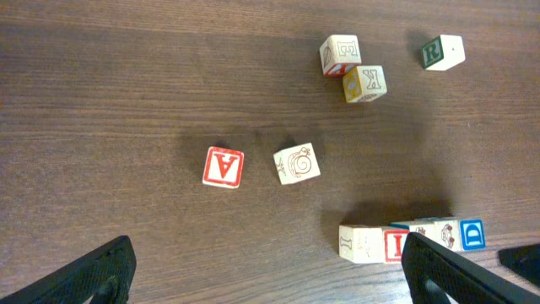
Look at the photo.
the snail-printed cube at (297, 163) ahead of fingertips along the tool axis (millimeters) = 144
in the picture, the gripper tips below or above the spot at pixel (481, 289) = above
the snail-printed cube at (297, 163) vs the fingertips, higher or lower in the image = higher
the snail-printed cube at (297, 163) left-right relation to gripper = right
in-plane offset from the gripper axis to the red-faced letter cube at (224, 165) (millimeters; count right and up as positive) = (-37, -38)
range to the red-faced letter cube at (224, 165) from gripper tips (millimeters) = 140
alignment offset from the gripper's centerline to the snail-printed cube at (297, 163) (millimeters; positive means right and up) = (25, -44)
